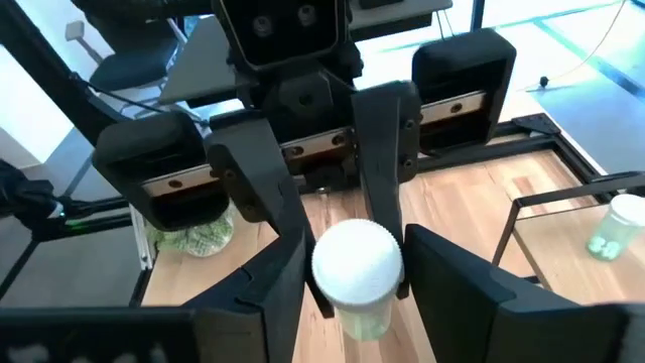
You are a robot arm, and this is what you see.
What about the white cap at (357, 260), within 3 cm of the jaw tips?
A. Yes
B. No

A

